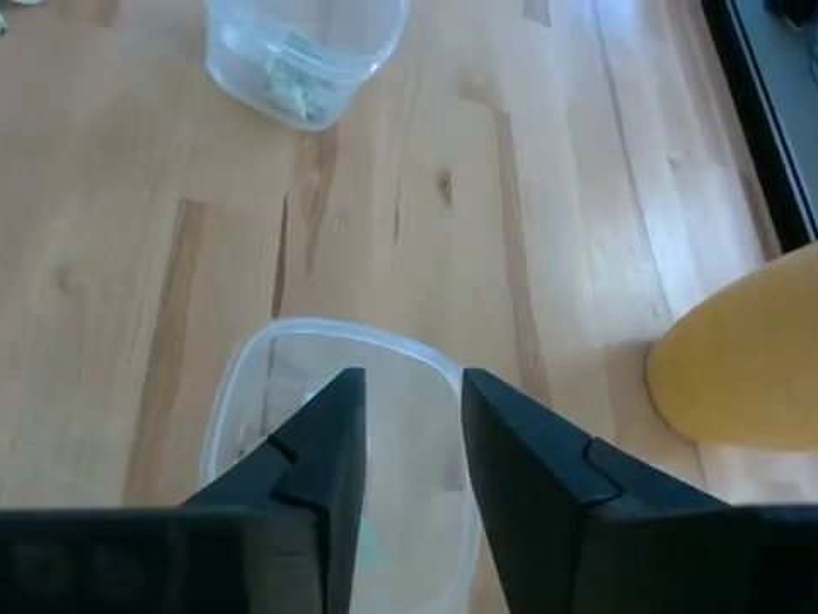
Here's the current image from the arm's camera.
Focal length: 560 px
> How far forward along the gripper's axis does the orange cup sit relative to the gripper's fingertips?
1. 0.29 m
2. 0.10 m
3. 0.17 m
2. 0.10 m
> The orange cup sits on which side of the fingers, left or right?
1. left
2. right
2. right
